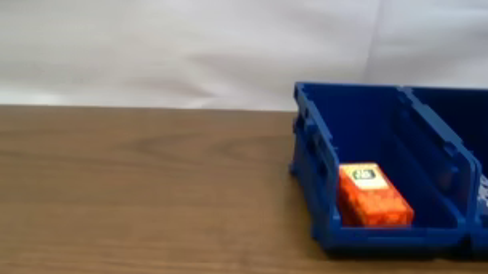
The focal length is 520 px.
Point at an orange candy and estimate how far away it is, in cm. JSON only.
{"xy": [373, 205], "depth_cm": 36.9}
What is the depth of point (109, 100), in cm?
59.7
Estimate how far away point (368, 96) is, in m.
0.461
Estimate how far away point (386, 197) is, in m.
0.376
